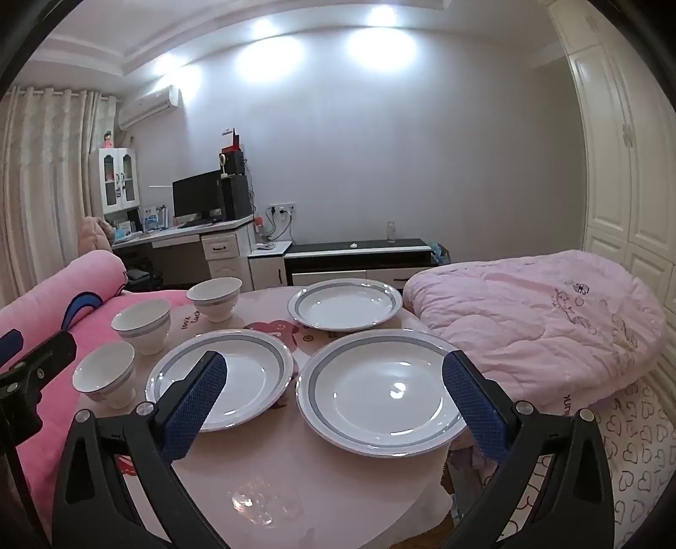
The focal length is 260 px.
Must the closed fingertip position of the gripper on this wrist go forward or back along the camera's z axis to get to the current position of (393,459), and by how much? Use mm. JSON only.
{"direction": "forward", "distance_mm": 61}

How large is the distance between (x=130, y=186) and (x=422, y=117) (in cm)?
311.8

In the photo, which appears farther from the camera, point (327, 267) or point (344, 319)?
point (327, 267)

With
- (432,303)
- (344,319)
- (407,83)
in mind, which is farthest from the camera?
(407,83)

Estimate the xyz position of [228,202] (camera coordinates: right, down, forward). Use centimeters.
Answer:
(-86.9, -63.4, 196.7)

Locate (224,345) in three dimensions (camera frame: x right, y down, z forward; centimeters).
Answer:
(-16.6, 10.1, 36.2)

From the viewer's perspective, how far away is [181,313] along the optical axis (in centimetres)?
49.7

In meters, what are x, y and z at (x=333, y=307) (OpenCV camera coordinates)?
(0.000, 0.054, 0.485)

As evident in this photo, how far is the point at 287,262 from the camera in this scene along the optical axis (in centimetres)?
215.0

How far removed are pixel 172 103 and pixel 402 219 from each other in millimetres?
2645

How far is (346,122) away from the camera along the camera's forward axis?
6.598 ft

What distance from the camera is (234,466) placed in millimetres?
184

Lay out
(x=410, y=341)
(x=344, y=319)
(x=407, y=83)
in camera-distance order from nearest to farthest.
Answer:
(x=410, y=341), (x=344, y=319), (x=407, y=83)

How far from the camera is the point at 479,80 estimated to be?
1.73 metres

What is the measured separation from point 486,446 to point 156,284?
8.150 ft

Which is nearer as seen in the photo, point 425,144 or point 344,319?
point 344,319

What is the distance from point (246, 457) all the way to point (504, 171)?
9.491 feet

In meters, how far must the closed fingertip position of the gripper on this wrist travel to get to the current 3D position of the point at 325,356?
0.20

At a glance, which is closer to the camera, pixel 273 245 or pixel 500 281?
pixel 500 281

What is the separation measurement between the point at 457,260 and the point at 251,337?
251.1cm

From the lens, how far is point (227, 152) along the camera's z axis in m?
1.87

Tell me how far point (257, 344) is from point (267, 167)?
2193mm

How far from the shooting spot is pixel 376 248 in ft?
7.22

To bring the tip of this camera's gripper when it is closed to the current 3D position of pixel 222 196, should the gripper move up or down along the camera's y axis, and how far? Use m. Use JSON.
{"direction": "up", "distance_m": 0.717}

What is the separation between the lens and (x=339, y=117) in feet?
6.54

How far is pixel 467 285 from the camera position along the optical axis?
0.79m

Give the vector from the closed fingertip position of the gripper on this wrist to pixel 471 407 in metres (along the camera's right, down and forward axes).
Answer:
(0.050, 0.011, -0.052)
